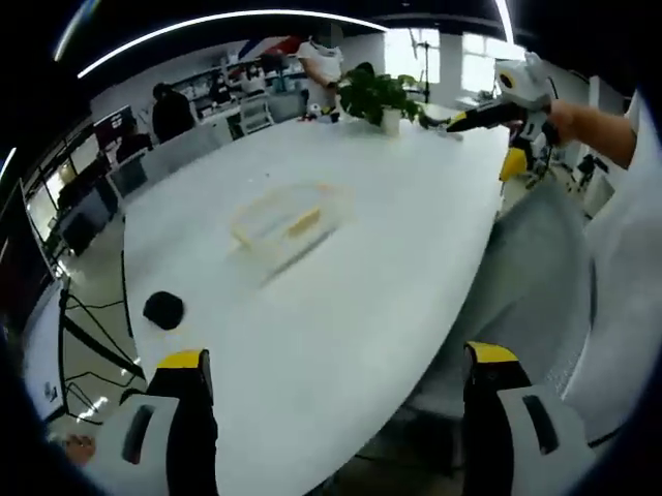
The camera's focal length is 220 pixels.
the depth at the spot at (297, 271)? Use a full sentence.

Seen from the camera, the spot at (297, 271) lies at a depth of 35.0 cm.

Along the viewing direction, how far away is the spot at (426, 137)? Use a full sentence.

The spot at (426, 137) lies at roughly 79.5 cm from the camera.

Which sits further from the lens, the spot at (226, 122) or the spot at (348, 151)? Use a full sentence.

As for the spot at (348, 151) and the spot at (226, 122), the farther away is the spot at (226, 122).

